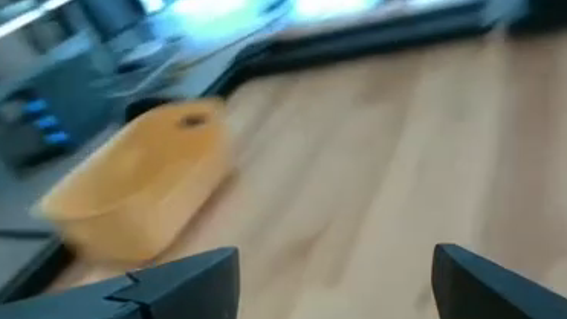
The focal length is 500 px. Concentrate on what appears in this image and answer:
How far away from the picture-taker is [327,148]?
417 mm

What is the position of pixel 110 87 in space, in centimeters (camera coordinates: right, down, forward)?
(-124.8, -51.6, 361.5)

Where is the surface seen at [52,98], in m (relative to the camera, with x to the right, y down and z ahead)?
(-1.464, -0.386, 3.167)

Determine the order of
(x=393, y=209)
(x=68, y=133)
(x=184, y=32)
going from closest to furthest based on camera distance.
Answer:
(x=393, y=209) → (x=68, y=133) → (x=184, y=32)

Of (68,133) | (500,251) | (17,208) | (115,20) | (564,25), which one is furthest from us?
(115,20)

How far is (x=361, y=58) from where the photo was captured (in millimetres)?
557

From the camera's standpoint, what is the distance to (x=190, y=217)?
0.393m

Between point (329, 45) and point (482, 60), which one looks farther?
point (329, 45)

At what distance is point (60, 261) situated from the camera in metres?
0.407

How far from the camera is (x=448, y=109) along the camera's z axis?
401mm

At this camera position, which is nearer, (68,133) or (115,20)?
(68,133)

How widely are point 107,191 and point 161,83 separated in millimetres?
3413

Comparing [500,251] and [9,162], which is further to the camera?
[9,162]

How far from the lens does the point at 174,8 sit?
15.611 feet

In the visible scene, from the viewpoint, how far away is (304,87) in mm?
546

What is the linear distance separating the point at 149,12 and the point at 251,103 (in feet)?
14.037

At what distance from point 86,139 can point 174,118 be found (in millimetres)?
3111

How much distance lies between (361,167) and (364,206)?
49 millimetres

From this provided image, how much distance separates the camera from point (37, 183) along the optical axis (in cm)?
304.1

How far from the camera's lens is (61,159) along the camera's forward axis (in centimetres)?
325.7

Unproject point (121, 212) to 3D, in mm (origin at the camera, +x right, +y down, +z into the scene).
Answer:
(-114, 38, 347)

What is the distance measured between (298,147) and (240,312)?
0.182 m

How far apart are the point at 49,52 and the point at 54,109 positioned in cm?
47.6
